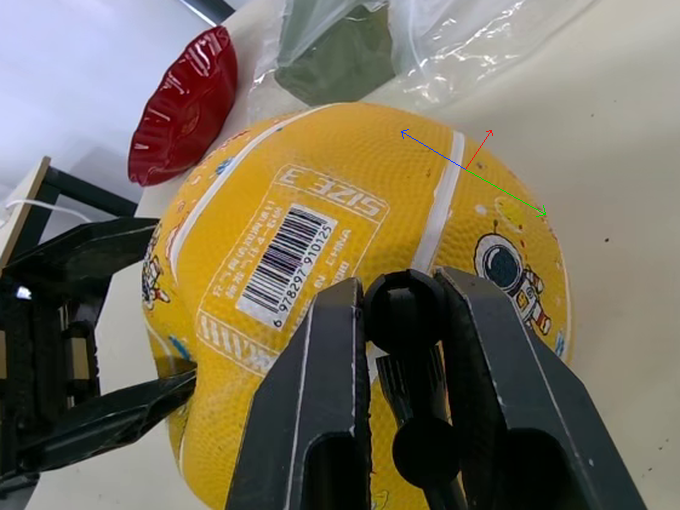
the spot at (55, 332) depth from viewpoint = 20.4 centimetres
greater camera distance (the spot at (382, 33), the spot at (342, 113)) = the spot at (382, 33)
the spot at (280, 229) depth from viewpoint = 13.0 centimetres
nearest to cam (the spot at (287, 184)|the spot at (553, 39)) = the spot at (287, 184)
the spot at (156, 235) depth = 17.0 centimetres
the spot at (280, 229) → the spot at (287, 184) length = 1.5 centimetres
